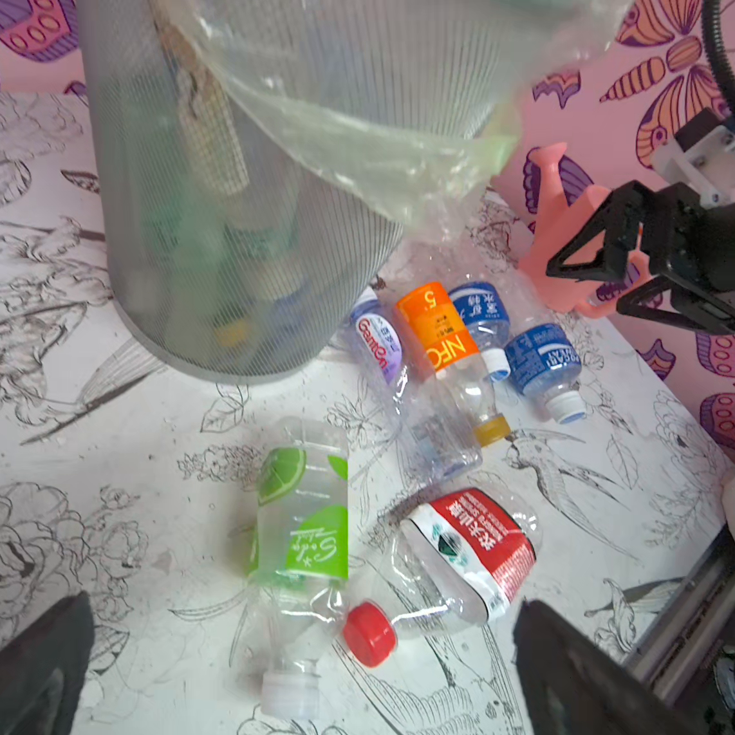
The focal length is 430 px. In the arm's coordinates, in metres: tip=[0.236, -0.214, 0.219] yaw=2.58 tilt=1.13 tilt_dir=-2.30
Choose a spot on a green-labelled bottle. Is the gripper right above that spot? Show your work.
Green-labelled bottle: pixel (303, 528)
Going straight down, the gripper lands at: (189, 683)
Offset right in the image ≈ 0.050 m
Offset up in the image ≈ 0.072 m
Image right, in the arm's axes = (cos(yaw), sin(yaw)) = (cos(2.58), sin(2.58)) = (-0.846, 0.533)
Image up, in the arm's axes = (-sin(yaw), cos(yaw)) = (-0.533, -0.846)
Move = offset right * image right + offset up * image up = 0.050 * (-0.846, 0.533) + 0.072 * (-0.533, -0.846) = (-0.081, -0.034) m
Goal = tip + move = (0.236, -0.214) + (-0.081, -0.034) = (0.155, -0.248) m
Length of the move = sqrt((-0.081)^2 + (-0.034)^2) = 0.088 m
Lined up (within 0.02 m)? 0.088 >= 0.02, so no
